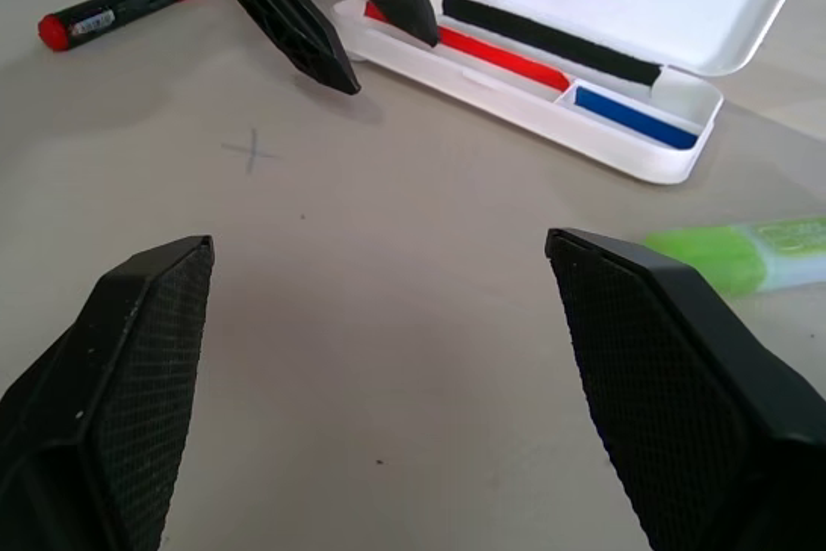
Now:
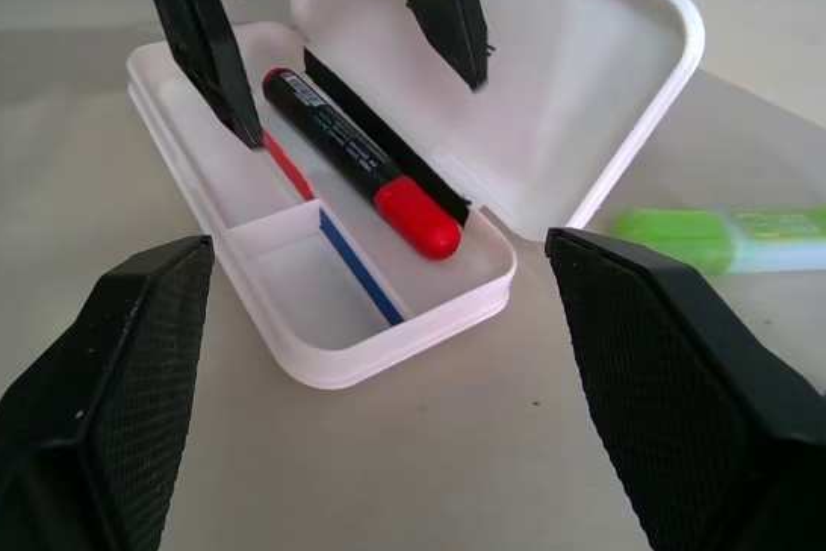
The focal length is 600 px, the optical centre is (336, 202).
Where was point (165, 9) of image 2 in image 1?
moved
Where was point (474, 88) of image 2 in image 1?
moved
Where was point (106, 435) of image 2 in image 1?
on the gripper
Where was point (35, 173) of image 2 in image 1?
[5, 249]
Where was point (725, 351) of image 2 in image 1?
on the gripper
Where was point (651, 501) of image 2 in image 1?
on the gripper
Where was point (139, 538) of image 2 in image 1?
on the gripper
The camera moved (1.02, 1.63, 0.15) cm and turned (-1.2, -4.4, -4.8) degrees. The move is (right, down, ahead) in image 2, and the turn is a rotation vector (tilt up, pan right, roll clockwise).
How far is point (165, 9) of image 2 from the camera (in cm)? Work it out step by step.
In image 1: it moved, so can't triangulate
Depth by eye ~ 18.6 cm
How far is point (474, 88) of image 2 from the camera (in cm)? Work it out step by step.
In image 1: it moved, so can't triangulate
Depth by eye ~ 20.9 cm
